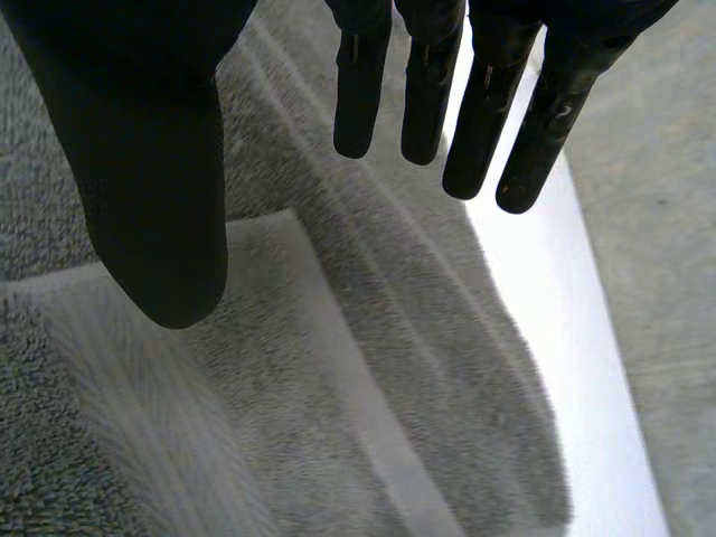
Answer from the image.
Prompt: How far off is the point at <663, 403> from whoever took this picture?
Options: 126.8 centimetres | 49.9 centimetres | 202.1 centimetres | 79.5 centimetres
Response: 49.9 centimetres

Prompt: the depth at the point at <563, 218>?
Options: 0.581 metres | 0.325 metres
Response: 0.581 metres

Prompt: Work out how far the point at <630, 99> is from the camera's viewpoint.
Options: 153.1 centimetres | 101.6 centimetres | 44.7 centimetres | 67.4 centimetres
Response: 67.4 centimetres

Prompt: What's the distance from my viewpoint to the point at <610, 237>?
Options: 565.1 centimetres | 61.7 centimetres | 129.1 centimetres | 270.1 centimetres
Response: 61.7 centimetres

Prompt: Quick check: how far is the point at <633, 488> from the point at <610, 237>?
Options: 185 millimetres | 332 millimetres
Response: 332 millimetres

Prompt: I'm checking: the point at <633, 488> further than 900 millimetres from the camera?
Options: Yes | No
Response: No

